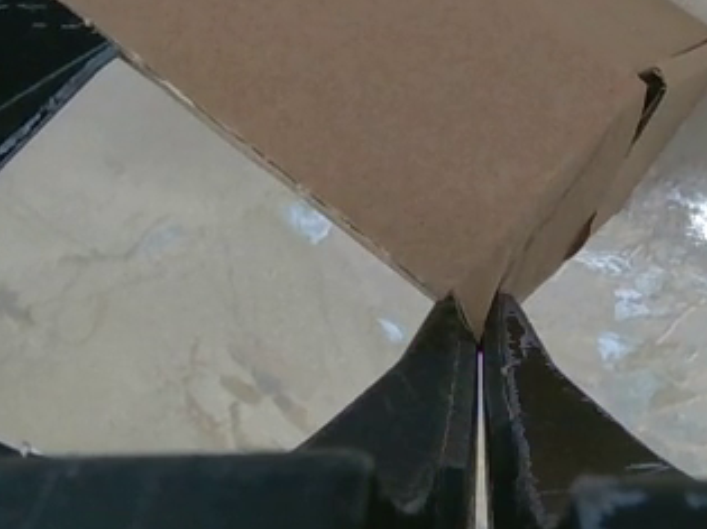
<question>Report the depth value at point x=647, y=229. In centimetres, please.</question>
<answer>24.9 centimeters</answer>
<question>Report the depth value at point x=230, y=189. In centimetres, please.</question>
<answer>32.3 centimeters</answer>
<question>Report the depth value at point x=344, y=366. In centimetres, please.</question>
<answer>32.0 centimeters</answer>
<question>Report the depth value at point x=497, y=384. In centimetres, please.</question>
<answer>10.1 centimeters</answer>
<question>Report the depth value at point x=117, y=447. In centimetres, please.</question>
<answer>39.3 centimeters</answer>
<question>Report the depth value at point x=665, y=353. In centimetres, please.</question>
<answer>25.7 centimeters</answer>
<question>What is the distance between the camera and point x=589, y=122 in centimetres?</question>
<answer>13.2 centimeters</answer>
